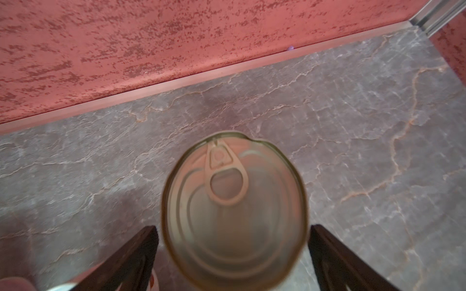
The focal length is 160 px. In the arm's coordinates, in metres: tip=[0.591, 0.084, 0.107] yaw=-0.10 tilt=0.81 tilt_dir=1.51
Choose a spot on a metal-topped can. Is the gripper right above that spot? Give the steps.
Metal-topped can: at (235, 201)
Where the gripper would land: (231, 235)
Offset right in the image ≈ 0.003 m
Offset up in the image ≈ 0.017 m
Image right, in the arm's axes = (cos(yaw), sin(yaw)) = (cos(-0.10), sin(-0.10)) = (0.995, -0.100)
Image up, in the arm's axes = (-sin(yaw), cos(yaw)) = (0.100, 0.995)
Move = offset right · image right + offset up · image up = 0.003 · (0.995, -0.100) + 0.017 · (0.100, 0.995) = (0.005, 0.017) m
Target = tip + move = (0.591, 0.084) + (0.005, 0.017) = (0.596, 0.101) m
Distance to move = √(0.005² + 0.017²) = 0.018 m
Lined up (within 0.02 m)? 0.018 < 0.02, so yes
